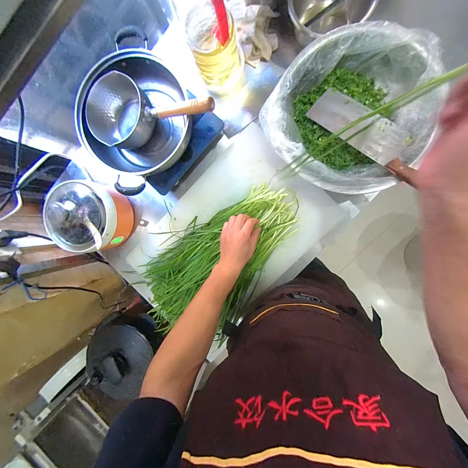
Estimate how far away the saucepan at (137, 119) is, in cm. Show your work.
Edge pixels: (98, 79), (212, 111)
True size ≈ 28.3 cm
Size in pixels = √((212 − 98)² + (111 − 79)²) = 118 px
Focal length ≈ 210 px
Distance from the camera = focal length × true size ÷ size in pixels = 210 × 28.3 ÷ 118 = 50.4 cm
